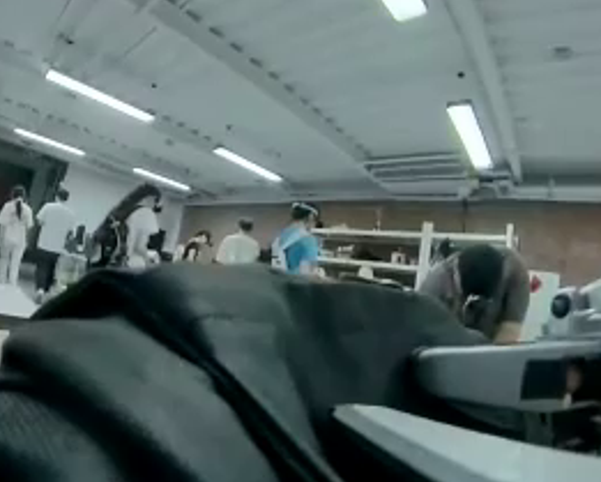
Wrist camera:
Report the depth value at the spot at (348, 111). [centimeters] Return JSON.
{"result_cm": 359.5}
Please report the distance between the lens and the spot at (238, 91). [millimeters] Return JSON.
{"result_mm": 3432}
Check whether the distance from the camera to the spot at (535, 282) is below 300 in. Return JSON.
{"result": true}
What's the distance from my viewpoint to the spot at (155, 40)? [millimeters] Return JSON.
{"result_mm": 2722}
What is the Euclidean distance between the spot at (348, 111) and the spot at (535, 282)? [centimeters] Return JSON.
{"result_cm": 273.6}
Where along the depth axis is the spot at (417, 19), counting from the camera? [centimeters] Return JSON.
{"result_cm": 211.5}
